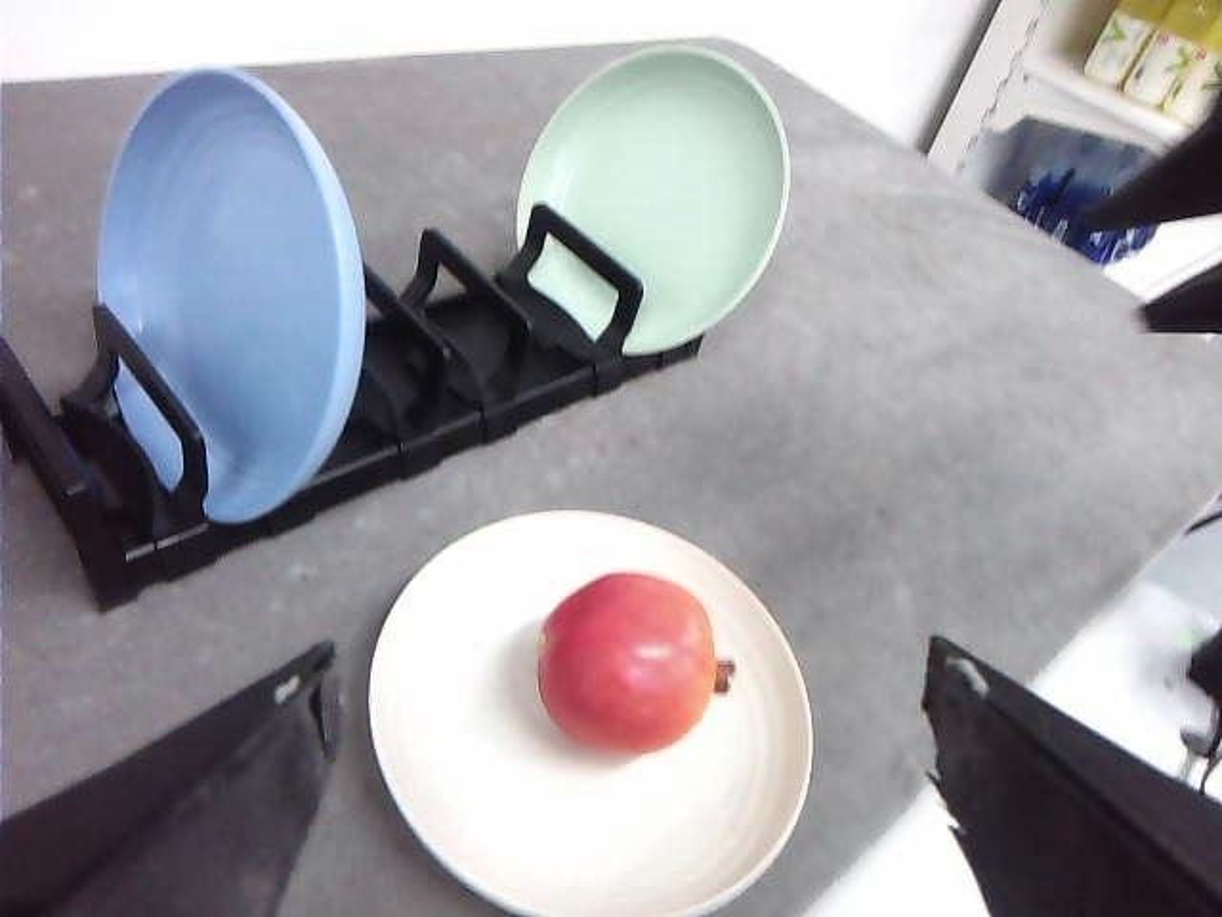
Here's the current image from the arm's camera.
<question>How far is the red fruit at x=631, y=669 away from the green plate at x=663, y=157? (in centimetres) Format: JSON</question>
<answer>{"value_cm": 38.7}</answer>
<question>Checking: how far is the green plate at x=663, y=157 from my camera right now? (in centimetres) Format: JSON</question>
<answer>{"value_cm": 60.6}</answer>
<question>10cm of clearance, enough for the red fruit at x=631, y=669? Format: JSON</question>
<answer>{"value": true}</answer>
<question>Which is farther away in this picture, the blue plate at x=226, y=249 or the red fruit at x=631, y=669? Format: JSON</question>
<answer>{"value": "blue plate"}</answer>
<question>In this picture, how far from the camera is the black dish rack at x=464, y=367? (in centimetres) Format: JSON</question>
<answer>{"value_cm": 52.3}</answer>
